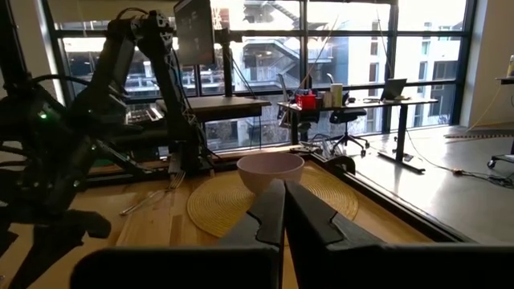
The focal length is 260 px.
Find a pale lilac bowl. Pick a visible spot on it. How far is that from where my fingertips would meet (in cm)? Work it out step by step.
Where the fingertips would meet: pixel (287, 190), depth ≈ 10.9 cm
Pale lilac bowl: pixel (258, 176), depth ≈ 52.2 cm
Forward = object depth - fingertip depth = 52.2 - 10.9 = 41.3 cm
Right of the fingertips ≈ -1.8 cm
Down from the fingertips ≈ 4.2 cm
Total distance = √(forward² + right² + down²) = √(41.3² + (-1.8)² + 4.2²) = 41.6 cm
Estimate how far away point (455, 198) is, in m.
2.206
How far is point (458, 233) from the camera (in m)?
0.397
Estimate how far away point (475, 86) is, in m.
4.222
